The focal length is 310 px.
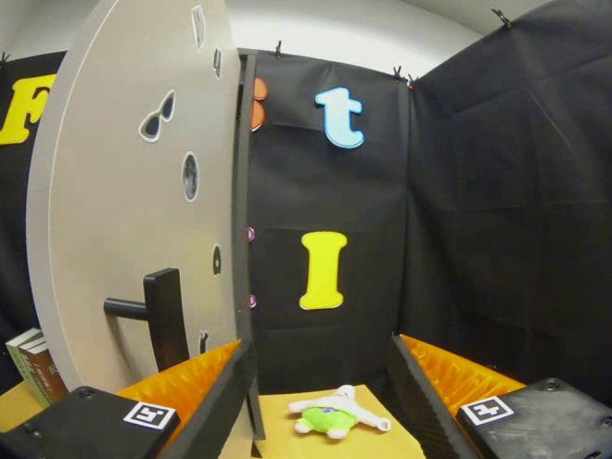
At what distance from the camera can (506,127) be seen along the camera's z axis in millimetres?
691

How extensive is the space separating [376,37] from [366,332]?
1.764 metres

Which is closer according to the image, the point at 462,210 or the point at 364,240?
the point at 462,210

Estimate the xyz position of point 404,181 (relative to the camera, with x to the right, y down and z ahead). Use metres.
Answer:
(0.415, -0.225, 1.187)

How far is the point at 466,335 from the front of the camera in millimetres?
822

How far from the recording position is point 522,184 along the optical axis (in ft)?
2.148

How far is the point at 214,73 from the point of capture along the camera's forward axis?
0.319m

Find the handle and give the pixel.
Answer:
(159, 312)

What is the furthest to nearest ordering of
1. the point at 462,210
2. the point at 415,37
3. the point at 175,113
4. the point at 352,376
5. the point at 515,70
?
the point at 415,37 > the point at 352,376 > the point at 462,210 > the point at 515,70 > the point at 175,113

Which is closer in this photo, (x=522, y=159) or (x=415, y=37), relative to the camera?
(x=522, y=159)

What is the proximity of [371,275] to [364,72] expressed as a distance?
1008 mm

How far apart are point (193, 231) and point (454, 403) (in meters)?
0.275

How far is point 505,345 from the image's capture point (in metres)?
0.658

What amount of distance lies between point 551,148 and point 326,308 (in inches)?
37.25

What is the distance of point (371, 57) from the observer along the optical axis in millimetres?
1227

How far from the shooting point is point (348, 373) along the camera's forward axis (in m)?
1.109

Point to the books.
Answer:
(35, 366)

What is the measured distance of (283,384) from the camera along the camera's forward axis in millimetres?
1023

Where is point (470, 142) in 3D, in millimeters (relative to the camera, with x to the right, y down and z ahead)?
(554, -323, 852)
